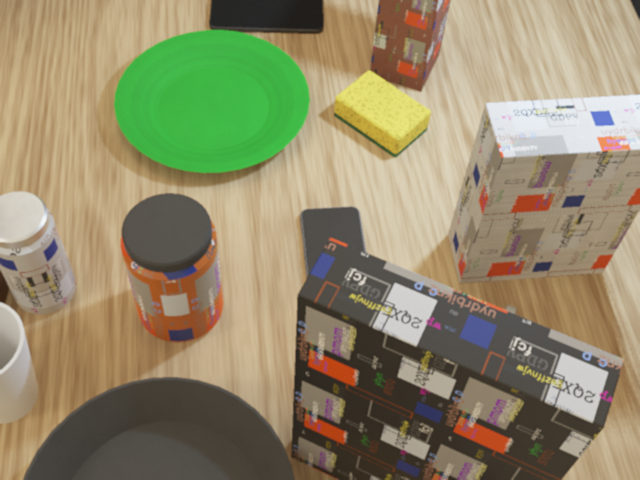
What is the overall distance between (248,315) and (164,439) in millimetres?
156

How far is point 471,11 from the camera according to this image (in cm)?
117.8

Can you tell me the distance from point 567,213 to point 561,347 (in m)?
0.316

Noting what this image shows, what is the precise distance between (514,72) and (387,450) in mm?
604

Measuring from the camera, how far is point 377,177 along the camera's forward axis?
1.007m

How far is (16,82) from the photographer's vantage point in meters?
1.069

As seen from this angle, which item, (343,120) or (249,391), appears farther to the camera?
(343,120)

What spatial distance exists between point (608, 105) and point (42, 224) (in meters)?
0.532

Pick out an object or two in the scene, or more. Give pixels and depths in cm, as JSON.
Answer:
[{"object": "jar", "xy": [173, 266], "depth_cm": 76.0}, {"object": "sponge", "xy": [382, 113], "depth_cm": 101.8}]

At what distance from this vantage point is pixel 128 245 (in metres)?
0.766

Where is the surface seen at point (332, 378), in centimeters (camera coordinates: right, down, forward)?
(0.9, 10.3, 63.8)

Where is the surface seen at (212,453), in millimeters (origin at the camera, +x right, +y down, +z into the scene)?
(-101, 200, 807)

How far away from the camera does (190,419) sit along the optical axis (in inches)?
32.32

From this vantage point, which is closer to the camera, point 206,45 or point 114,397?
point 114,397

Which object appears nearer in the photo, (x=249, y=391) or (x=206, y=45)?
(x=249, y=391)

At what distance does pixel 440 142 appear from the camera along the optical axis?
1.042 m

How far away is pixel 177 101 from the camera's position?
1056 millimetres

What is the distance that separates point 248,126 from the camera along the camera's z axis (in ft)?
3.406
